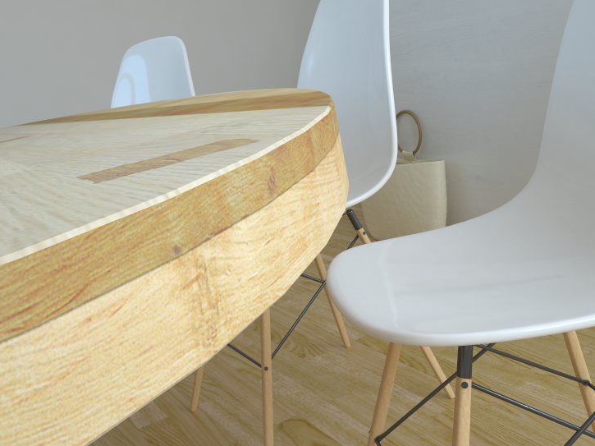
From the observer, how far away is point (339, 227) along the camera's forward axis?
3.15 meters

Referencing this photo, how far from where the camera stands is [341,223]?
3232mm

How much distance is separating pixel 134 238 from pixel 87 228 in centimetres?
2

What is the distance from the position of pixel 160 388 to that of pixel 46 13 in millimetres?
4534

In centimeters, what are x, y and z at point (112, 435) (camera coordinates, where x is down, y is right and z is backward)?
(49, -43, -168)

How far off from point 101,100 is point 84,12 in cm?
55

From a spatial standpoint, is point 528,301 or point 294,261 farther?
point 528,301

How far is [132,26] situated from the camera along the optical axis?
15.1 ft

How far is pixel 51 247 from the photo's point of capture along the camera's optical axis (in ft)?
0.72

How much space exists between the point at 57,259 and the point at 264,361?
3.92 ft

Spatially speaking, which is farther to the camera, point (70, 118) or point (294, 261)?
point (70, 118)

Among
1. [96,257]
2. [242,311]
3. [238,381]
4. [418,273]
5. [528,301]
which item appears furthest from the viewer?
[238,381]

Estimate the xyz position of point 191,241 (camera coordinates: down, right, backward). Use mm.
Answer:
(7, -40, -274)

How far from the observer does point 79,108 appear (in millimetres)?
4485

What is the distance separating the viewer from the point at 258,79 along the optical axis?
5.06 metres

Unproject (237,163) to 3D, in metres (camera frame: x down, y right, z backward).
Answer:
(-0.03, -0.03, -0.31)

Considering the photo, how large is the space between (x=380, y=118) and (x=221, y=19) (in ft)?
12.0

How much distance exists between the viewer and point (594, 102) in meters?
1.00

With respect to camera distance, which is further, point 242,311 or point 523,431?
point 523,431

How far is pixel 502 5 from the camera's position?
6.98 ft

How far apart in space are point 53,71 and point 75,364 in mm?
4507

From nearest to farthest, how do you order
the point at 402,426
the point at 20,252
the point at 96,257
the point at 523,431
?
1. the point at 20,252
2. the point at 96,257
3. the point at 523,431
4. the point at 402,426

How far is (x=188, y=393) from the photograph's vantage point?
1.83m
